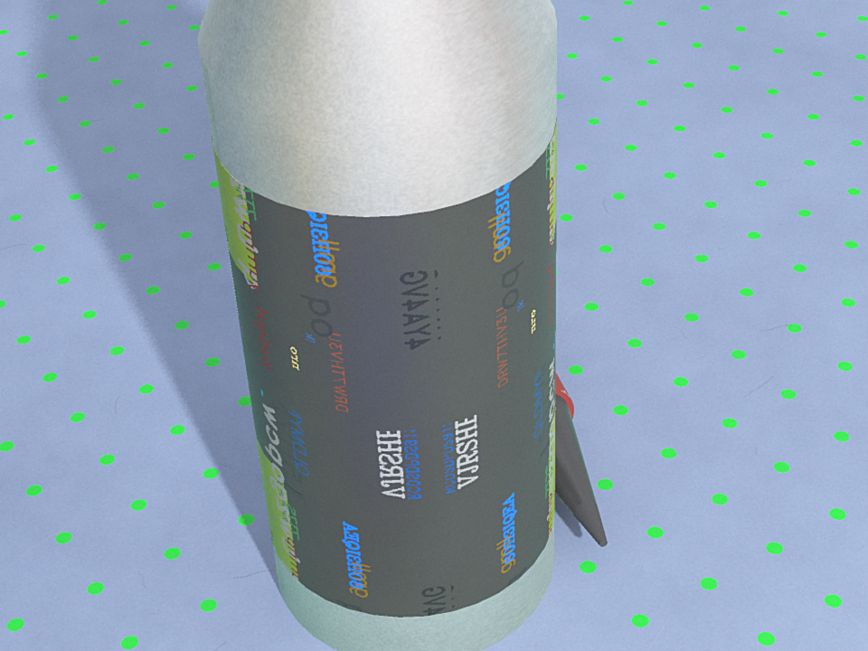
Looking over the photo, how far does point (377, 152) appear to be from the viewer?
25.8cm

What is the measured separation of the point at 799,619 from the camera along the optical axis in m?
0.34

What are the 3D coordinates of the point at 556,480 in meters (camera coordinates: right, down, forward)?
(0.027, 0.034, 0.360)

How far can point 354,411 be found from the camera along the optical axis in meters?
0.29

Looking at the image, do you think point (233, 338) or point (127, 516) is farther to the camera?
point (233, 338)

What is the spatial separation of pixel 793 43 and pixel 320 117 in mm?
314

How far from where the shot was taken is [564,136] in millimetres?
493

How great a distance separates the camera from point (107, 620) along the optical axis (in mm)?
349

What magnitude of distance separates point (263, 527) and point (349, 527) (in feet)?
0.20

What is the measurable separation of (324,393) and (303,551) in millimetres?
47

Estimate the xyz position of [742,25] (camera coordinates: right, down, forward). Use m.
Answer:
(0.103, -0.100, 0.542)

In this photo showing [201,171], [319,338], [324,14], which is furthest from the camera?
[201,171]

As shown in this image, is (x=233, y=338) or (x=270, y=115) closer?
(x=270, y=115)

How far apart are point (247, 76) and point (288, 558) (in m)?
0.12

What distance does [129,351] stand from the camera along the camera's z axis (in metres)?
0.42

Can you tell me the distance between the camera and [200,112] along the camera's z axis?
51.3 cm

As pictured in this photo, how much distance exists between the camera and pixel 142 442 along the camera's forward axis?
1.289 feet

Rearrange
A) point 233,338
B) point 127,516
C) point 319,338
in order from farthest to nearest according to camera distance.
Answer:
point 233,338 → point 127,516 → point 319,338

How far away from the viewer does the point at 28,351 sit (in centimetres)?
42.2

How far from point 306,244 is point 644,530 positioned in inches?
5.05

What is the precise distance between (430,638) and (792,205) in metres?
0.19

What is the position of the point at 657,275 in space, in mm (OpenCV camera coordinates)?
(60, -13, 436)
